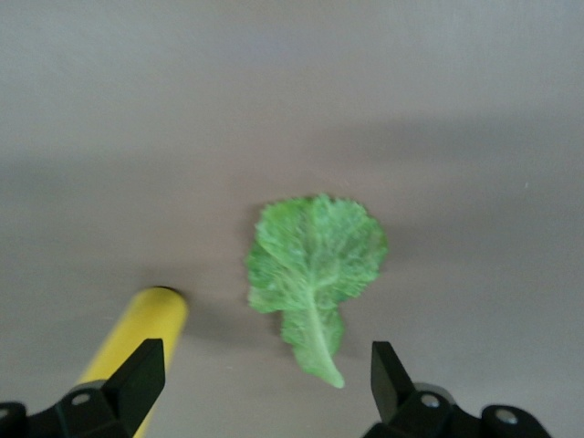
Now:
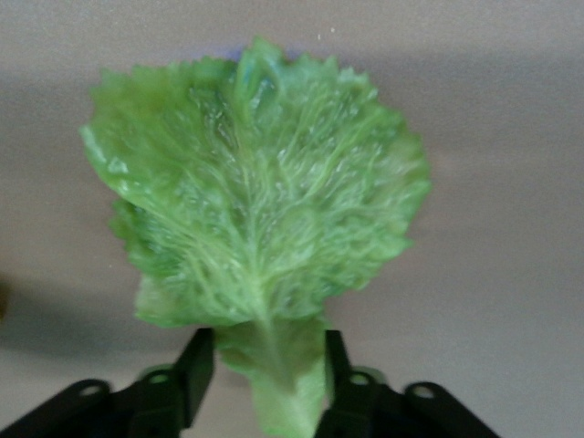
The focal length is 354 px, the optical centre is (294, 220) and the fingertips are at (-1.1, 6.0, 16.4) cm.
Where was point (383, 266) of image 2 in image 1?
[366, 285]
